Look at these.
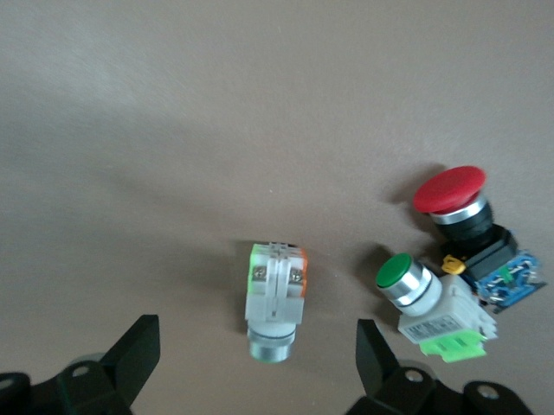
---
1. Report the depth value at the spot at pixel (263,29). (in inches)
7.3 inches
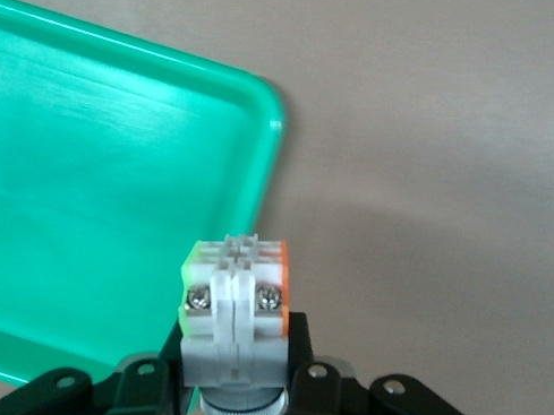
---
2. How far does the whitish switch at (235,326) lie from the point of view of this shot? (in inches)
4.8 inches
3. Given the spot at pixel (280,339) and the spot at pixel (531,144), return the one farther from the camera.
The spot at pixel (531,144)
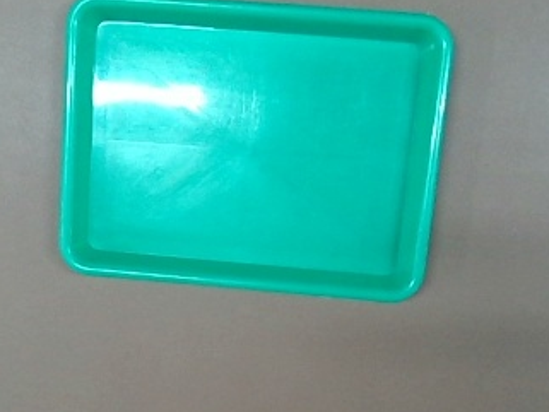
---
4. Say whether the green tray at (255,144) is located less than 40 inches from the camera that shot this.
Yes
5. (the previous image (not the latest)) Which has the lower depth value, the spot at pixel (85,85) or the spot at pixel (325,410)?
The spot at pixel (325,410)
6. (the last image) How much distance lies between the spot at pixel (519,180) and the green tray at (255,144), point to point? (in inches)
9.6 inches
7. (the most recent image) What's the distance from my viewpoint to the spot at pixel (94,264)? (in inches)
24.1 inches
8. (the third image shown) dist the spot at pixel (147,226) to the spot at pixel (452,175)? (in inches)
11.3 inches
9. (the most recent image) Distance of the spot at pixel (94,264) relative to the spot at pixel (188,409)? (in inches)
6.8 inches
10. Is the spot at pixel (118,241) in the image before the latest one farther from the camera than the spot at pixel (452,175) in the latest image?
No
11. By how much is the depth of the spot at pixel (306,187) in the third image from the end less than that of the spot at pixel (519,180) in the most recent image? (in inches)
16.8 inches
